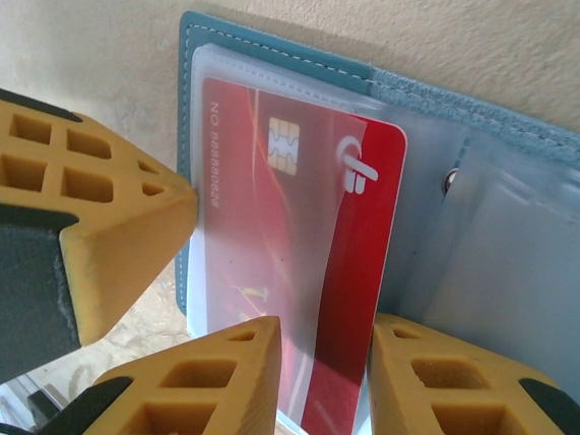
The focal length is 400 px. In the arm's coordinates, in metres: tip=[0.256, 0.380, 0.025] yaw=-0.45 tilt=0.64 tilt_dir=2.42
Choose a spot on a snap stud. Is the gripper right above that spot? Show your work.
Snap stud: pixel (451, 181)
Where the gripper would land: (325, 332)
Error right in the picture: about 0.023 m
Error up in the picture: about 0.039 m
Picture right, in the arm's axes = (cos(yaw), sin(yaw)) = (cos(-0.45), sin(-0.45)) = (0.900, -0.435)
Picture up, in the arm's axes = (-sin(yaw), cos(yaw)) = (0.435, 0.900)
Move = error right * picture right + error up * picture up = 0.023 * (0.900, -0.435) + 0.039 * (0.435, 0.900) = (0.038, 0.025) m
Goal = tip + move = (0.256, 0.380) + (0.038, 0.025) = (0.294, 0.405) m
Distance to move = sqrt(0.038^2 + 0.025^2) = 0.045 m
Lined up (within 0.02 m)? 0.045 >= 0.02, so no
